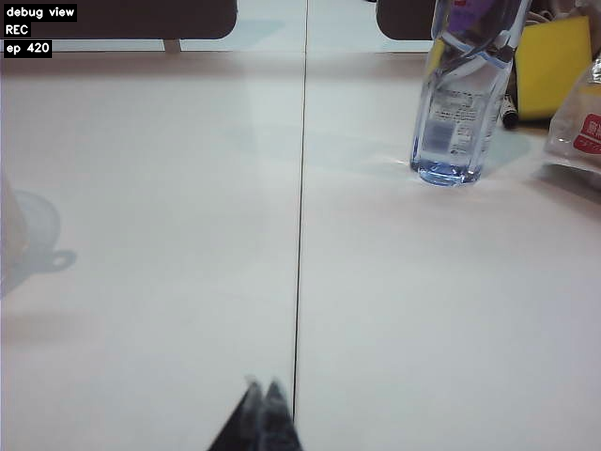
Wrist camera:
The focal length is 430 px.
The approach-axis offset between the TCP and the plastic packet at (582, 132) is 0.276 meters.
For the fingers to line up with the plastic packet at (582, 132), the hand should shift 0.226 meters to the right.
